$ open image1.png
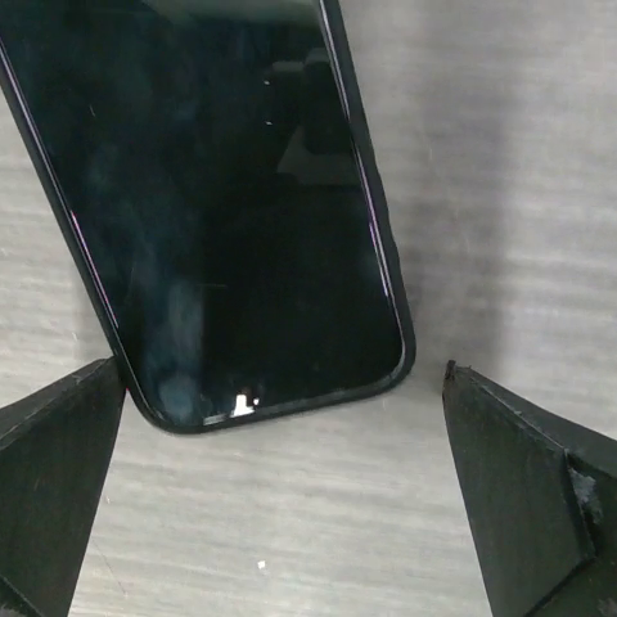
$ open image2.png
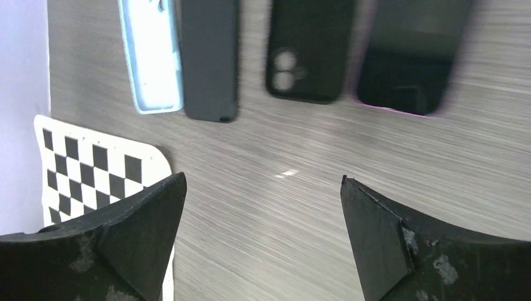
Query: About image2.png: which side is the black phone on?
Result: Right
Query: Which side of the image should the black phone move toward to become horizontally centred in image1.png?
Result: Right
